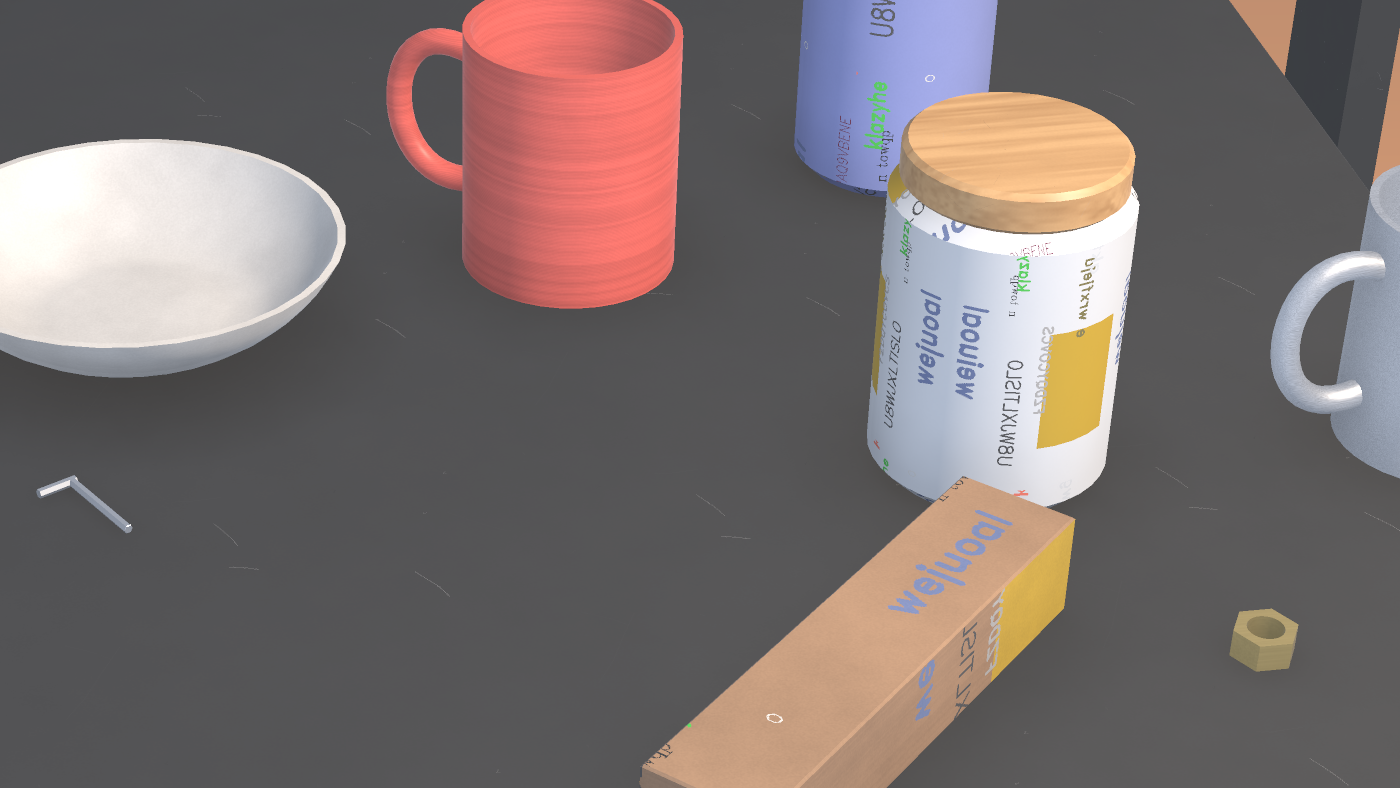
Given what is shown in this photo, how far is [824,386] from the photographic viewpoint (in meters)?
1.130

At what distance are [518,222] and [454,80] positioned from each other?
7.58 inches

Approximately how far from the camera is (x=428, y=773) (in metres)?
0.932

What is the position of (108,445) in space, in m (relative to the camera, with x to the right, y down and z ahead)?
(-0.206, 0.018, 1.077)

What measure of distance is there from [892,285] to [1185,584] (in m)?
0.140

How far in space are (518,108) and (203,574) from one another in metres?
0.222

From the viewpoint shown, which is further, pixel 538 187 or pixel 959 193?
pixel 538 187

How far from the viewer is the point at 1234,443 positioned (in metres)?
1.108

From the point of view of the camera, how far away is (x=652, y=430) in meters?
1.100

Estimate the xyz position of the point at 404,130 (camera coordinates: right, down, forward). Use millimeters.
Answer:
(-115, -102, 1201)

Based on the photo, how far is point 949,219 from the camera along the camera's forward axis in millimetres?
1010

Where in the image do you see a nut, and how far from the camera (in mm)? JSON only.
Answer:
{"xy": [1263, 640], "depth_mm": 990}

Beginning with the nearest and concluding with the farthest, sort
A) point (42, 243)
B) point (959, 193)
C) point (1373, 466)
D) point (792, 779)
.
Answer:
1. point (792, 779)
2. point (959, 193)
3. point (1373, 466)
4. point (42, 243)

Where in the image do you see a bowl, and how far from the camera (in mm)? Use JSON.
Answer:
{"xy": [156, 254], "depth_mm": 1183}

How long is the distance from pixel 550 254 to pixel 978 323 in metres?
0.206

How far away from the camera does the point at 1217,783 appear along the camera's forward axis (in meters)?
0.944

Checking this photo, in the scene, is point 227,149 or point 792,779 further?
point 227,149

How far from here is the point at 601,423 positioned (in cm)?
110.2

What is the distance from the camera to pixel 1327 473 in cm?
109.4
